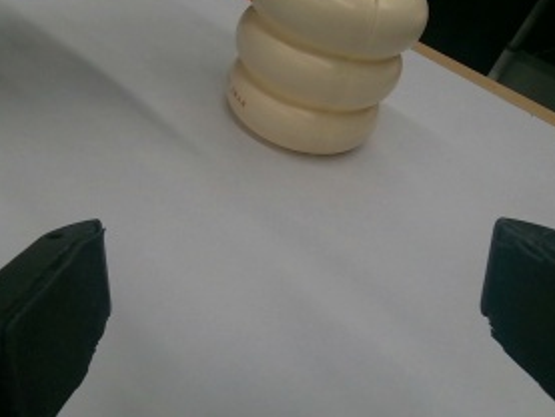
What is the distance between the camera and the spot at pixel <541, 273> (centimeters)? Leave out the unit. 7.8
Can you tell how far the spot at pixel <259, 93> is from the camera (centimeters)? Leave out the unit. 25.7
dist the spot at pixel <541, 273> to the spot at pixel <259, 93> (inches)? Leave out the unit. 8.0
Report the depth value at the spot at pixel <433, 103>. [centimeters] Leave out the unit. 38.8
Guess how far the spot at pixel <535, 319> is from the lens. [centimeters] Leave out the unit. 7.9
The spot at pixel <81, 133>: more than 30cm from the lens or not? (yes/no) no
